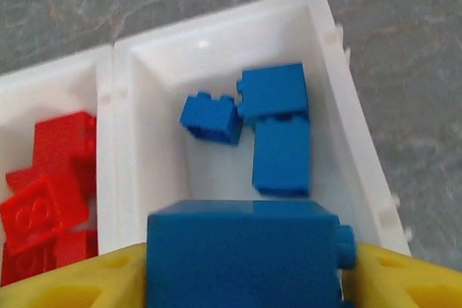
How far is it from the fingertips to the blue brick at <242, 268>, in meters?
about 0.022 meters
